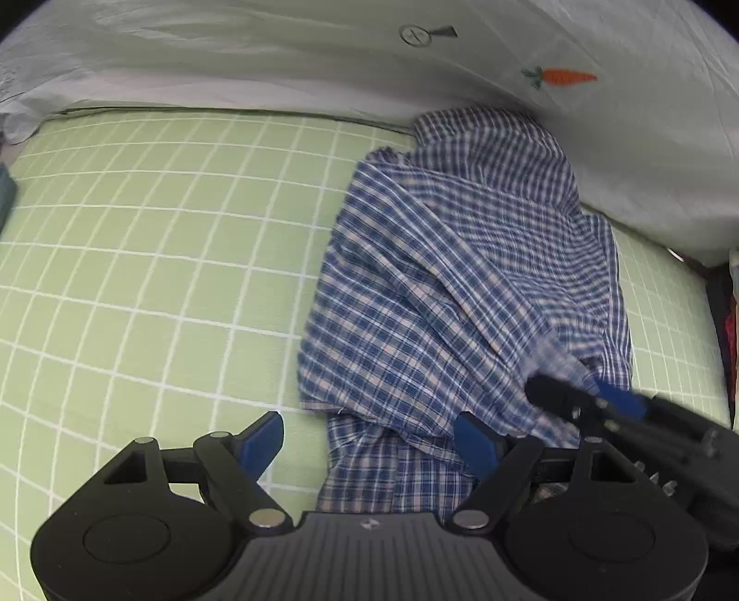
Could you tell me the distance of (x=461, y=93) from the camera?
27.4 cm

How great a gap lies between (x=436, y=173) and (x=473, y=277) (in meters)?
0.112

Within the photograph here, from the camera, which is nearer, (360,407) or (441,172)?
(360,407)

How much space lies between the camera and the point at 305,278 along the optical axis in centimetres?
23.4

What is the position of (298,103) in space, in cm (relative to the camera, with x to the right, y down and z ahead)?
(-7.4, -23.9, 29.7)

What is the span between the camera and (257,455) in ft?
0.340

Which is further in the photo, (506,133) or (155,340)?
(506,133)

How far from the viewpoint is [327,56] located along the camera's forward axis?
250mm

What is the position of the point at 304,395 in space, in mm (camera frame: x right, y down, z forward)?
(-37, 38, 192)

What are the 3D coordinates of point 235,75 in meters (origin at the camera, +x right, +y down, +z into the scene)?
(-0.141, -0.269, 0.267)

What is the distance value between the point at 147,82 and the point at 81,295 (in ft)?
0.882

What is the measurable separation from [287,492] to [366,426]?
0.199ft

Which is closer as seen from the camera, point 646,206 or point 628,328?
point 628,328

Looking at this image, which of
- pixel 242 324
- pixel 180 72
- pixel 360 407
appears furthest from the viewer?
pixel 180 72

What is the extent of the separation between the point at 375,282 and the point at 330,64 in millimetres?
241

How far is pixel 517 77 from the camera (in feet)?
0.766

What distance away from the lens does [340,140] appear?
30.5 centimetres

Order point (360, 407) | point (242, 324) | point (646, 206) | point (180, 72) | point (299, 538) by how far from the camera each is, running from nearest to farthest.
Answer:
point (299, 538)
point (360, 407)
point (242, 324)
point (180, 72)
point (646, 206)

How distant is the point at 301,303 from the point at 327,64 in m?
0.244

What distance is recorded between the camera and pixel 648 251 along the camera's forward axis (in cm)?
38.3

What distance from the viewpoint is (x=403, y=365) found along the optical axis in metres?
0.182

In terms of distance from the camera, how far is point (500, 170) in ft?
0.890

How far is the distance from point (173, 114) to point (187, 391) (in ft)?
1.039
